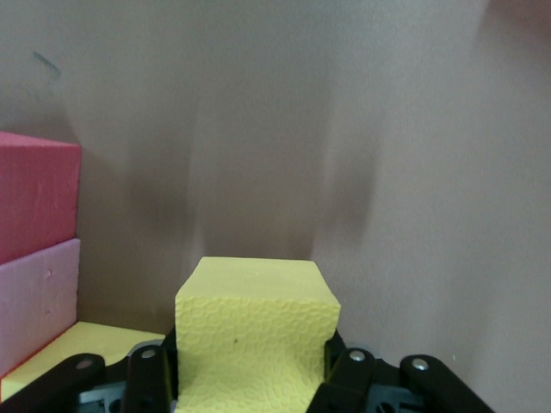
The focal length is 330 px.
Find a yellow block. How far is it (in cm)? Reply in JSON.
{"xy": [256, 320], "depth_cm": 11.9}
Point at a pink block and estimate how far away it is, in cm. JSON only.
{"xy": [39, 168], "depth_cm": 17.6}
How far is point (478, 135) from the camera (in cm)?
18.5
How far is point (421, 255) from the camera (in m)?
0.199
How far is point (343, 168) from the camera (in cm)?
19.4
